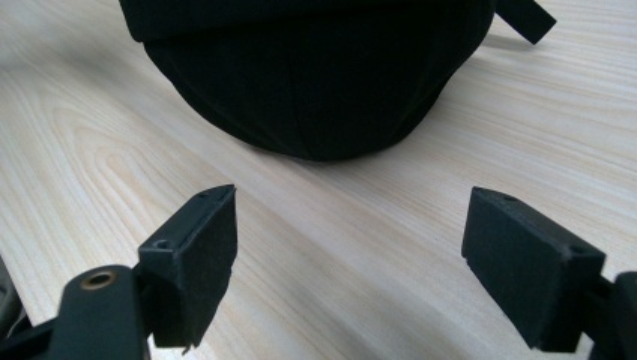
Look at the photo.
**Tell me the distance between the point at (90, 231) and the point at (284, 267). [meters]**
0.110

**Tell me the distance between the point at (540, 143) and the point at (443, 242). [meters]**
0.081

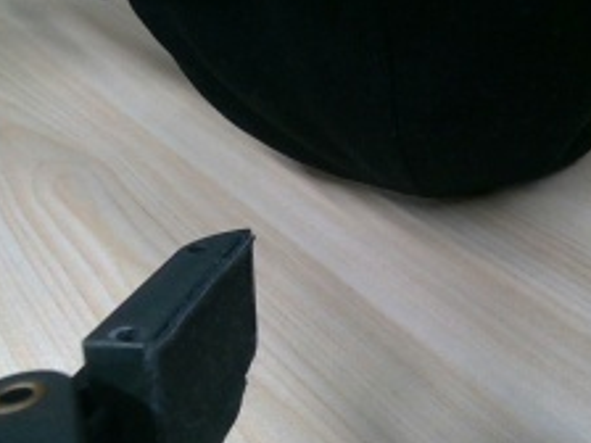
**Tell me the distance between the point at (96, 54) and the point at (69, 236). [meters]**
0.111

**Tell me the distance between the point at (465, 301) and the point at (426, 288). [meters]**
0.011

